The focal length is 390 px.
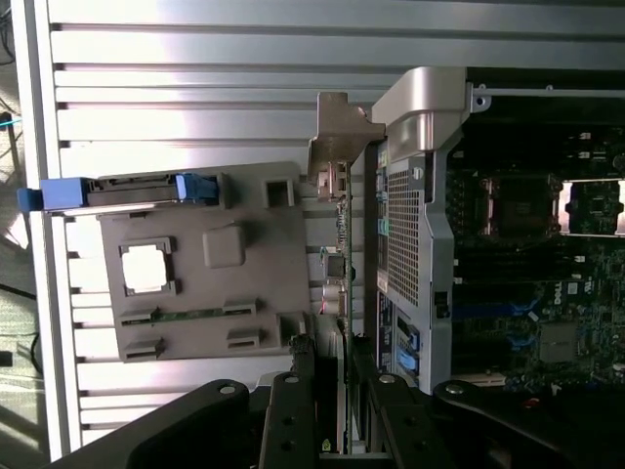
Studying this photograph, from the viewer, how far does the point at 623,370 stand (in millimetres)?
460

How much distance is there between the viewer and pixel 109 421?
1.452 feet

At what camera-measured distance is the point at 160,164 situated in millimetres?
420

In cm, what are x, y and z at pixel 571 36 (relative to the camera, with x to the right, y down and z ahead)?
(30.1, -23.4, 43.9)

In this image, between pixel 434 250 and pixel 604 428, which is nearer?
pixel 434 250

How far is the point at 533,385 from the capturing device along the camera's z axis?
0.454m

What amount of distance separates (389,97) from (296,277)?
0.216 m

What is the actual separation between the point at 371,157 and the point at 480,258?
167 millimetres

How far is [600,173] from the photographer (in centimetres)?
43.5

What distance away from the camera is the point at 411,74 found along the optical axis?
267 millimetres

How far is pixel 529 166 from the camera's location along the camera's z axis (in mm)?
427

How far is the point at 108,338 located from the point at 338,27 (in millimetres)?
431

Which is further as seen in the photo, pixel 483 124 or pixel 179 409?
pixel 483 124

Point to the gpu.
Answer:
(343, 244)

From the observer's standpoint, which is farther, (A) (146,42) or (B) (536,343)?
(B) (536,343)

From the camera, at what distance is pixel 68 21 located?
1.315 ft

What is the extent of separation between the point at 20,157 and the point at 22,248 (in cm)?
28.7

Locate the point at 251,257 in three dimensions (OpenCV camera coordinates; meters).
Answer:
(-0.067, 0.020, 0.429)
